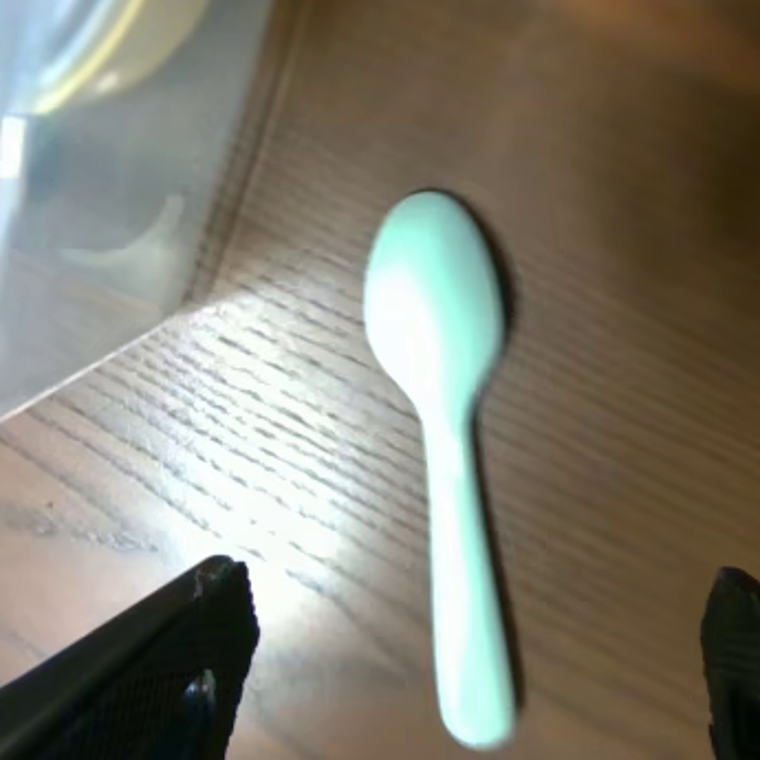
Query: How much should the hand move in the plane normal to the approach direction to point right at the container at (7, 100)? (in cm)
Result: 12 to the left, 6 up
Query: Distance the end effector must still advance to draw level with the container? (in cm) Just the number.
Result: 12
